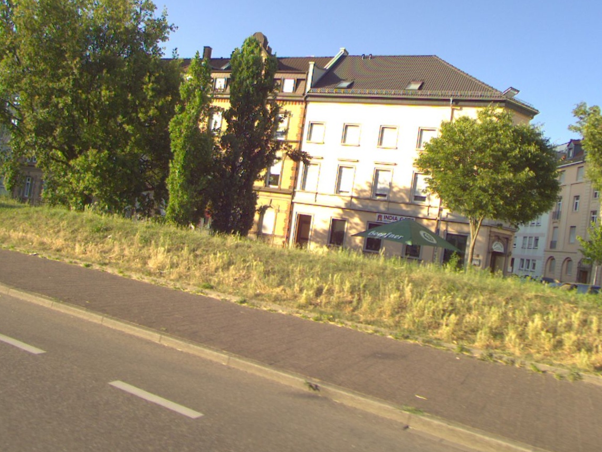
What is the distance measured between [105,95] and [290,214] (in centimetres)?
1863

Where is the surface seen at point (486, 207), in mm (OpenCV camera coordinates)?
(7132, -691, 20133)

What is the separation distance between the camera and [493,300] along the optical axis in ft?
29.2

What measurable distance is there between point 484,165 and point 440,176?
1.73m

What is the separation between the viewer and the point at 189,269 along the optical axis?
1074cm

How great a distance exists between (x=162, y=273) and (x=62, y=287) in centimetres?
242

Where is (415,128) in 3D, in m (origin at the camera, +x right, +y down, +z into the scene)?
(7.58, -6.19, 34.51)

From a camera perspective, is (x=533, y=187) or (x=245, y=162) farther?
(x=245, y=162)

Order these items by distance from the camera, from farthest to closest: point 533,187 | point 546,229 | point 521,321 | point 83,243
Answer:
point 546,229 → point 533,187 → point 83,243 → point 521,321

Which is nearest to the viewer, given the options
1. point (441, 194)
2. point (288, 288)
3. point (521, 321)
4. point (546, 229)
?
point (521, 321)

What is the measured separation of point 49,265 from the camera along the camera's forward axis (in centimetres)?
1033

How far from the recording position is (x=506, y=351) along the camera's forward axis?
7483 millimetres

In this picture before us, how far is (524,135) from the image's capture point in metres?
20.3

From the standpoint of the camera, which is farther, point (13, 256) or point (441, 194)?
point (441, 194)

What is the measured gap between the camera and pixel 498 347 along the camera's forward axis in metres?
7.71

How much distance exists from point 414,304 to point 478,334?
3.79ft

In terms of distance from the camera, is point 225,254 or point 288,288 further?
point 225,254

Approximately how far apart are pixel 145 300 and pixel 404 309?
4207 millimetres

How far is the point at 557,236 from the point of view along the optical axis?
59887 mm

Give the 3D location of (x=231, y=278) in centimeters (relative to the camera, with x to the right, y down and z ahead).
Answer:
(-135, 98, 1008)

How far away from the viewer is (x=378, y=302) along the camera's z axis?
29.3 feet

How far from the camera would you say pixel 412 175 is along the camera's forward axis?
34391 millimetres

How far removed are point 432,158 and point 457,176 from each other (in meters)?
1.52
